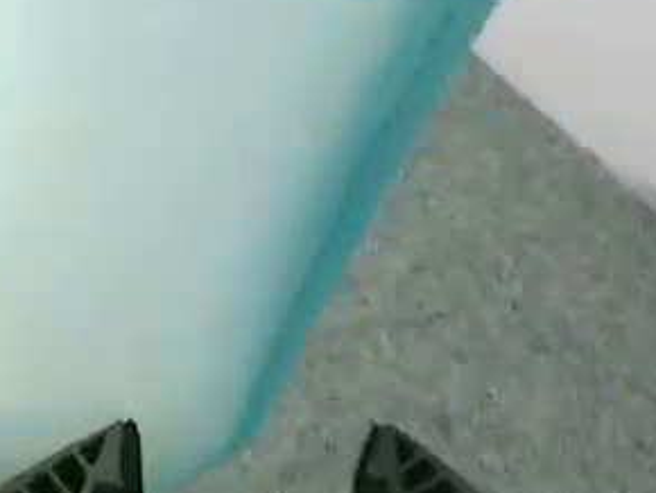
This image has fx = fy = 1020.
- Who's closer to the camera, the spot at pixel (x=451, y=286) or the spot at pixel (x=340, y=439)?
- The spot at pixel (x=340, y=439)
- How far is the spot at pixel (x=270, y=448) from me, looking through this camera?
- About 13.2 inches
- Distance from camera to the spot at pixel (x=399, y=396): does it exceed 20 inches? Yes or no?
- No
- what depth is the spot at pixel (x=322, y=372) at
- About 14.1 inches
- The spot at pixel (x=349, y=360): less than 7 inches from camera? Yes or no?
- No
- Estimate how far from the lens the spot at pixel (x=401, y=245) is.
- About 15.9 inches
